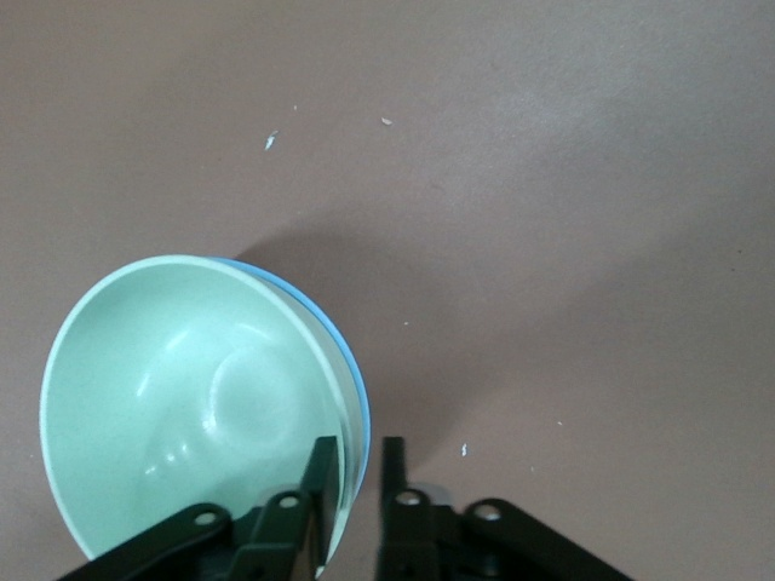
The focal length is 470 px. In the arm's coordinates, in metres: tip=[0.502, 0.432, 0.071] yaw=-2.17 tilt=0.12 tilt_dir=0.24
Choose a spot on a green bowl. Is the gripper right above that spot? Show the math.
Green bowl: pixel (197, 375)
Going straight down, the gripper lands at: (362, 456)
Offset right in the picture ≈ -0.082 m
Offset up in the picture ≈ 0.020 m
Picture right, in the arm's axes = (cos(yaw), sin(yaw)) = (cos(-2.17), sin(-2.17)) = (-0.564, -0.826)
Picture up, in the arm's axes = (-sin(yaw), cos(yaw)) = (0.826, -0.564)
Move = offset right × picture right + offset up × picture up = -0.082 × (-0.564, -0.826) + 0.020 × (0.826, -0.564) = (0.063, 0.056) m
Goal = tip + move = (0.502, 0.432) + (0.063, 0.056) = (0.565, 0.488) m
Length of the move = √(0.063² + 0.056²) = 0.084 m
Lined up (within 0.02 m)? 0.084 ≥ 0.02, so no
